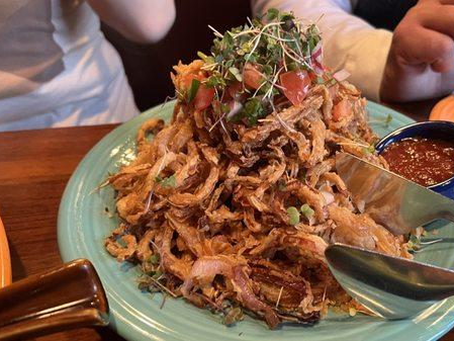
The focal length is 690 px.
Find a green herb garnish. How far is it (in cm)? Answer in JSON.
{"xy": [261, 56], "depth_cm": 41.5}
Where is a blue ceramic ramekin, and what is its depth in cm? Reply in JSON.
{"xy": [451, 137], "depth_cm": 47.5}
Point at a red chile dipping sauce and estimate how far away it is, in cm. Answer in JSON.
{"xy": [424, 160], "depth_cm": 46.9}
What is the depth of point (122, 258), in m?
0.40
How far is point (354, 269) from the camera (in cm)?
36.4
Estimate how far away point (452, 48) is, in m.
0.56
